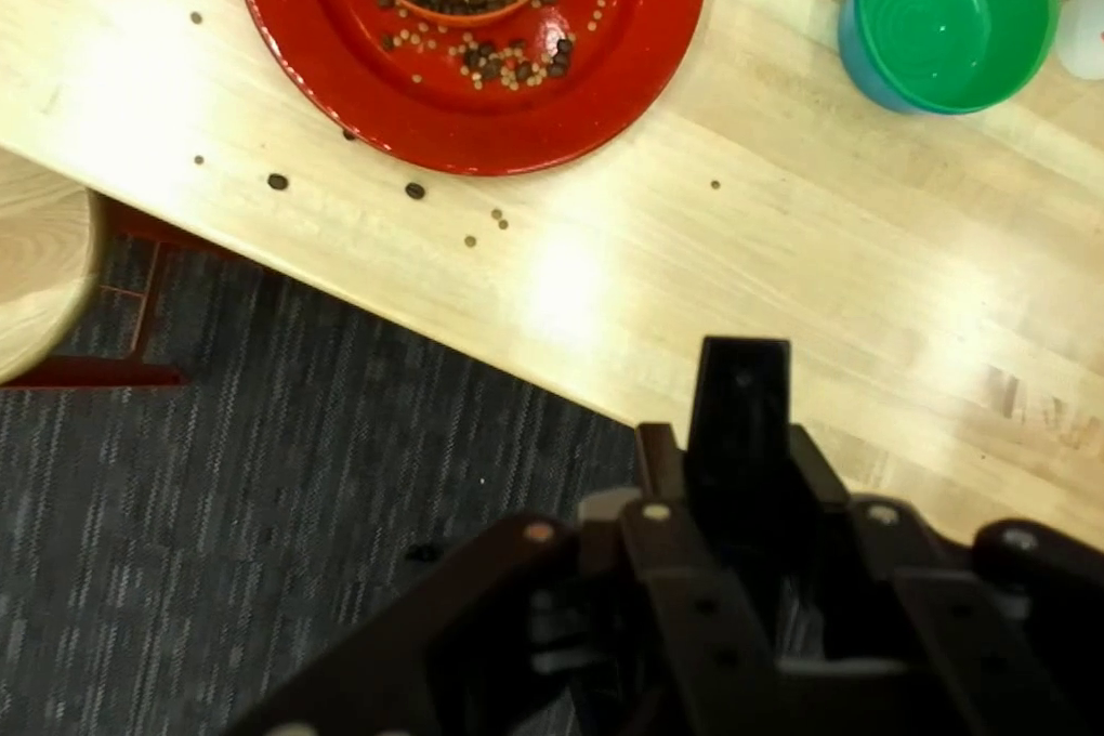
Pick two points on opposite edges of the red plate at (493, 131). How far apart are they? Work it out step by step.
Real span ~ 19.9 cm
Opposite edges: (299, 87), (662, 87)
Span in pixels = 662 - 299 = 363 px
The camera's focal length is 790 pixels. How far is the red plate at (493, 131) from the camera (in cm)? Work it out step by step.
Depth = focal length * real span / span in pixels = 790 * 19.9 / 363 = 43.3 cm
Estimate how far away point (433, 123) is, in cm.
44.2
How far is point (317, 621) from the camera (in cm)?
149.1
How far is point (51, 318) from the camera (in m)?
0.73
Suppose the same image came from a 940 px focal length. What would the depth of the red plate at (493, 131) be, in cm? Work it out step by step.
Depth = focal length * real span / span in pixels = 940 * 19.9 / 363 = 51.5 cm
